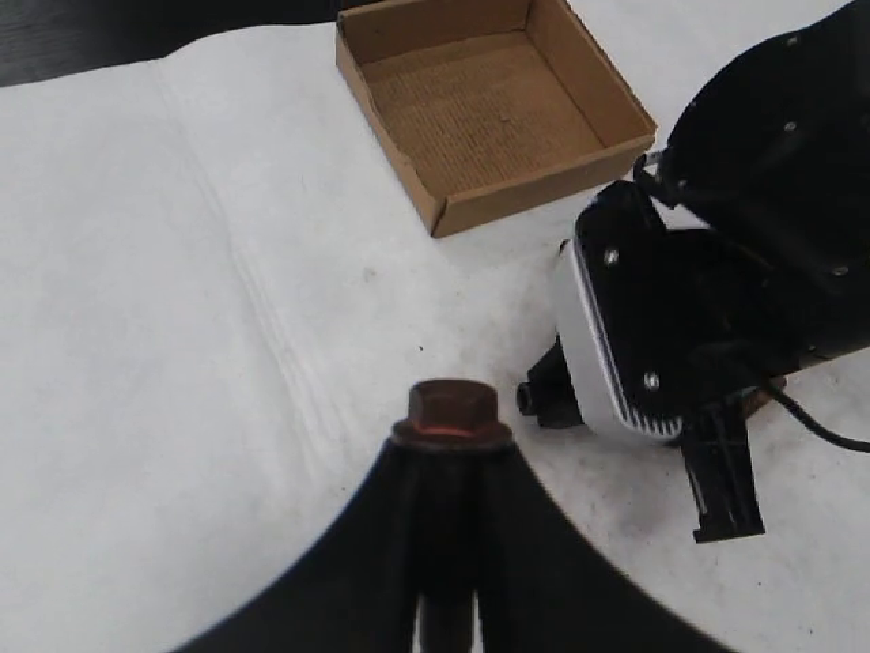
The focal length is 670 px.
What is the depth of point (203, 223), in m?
0.381
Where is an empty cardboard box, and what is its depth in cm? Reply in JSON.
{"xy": [490, 102], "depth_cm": 46.4}
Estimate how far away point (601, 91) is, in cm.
45.5
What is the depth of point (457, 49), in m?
0.482
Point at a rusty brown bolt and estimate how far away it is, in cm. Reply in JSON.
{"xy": [442, 412], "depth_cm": 10.8}
